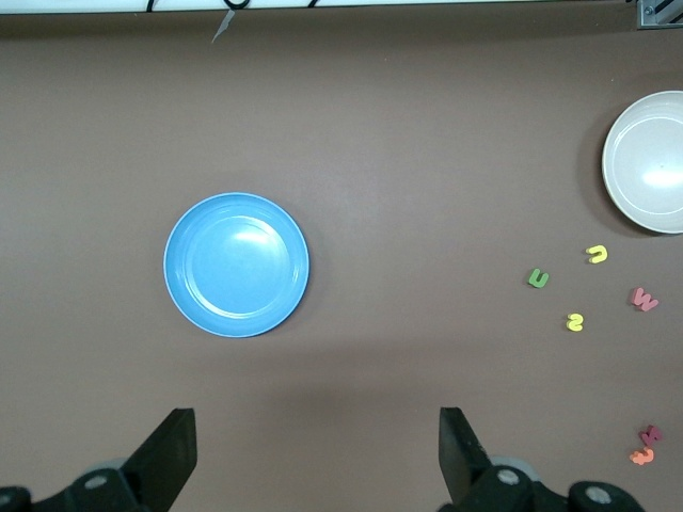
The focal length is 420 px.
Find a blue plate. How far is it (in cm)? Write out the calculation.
Pixel: (236, 258)
Opposite edges: (164, 265), (308, 265)
Size in pixels = 308 - 164 = 144 px
Physical size: about 19.6 cm
Depth = focal length * physical size / size in pixels = 420 * 19.6 / 144 = 57.2 cm
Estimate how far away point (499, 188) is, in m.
0.589
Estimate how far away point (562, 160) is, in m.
0.590
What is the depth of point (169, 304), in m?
0.585
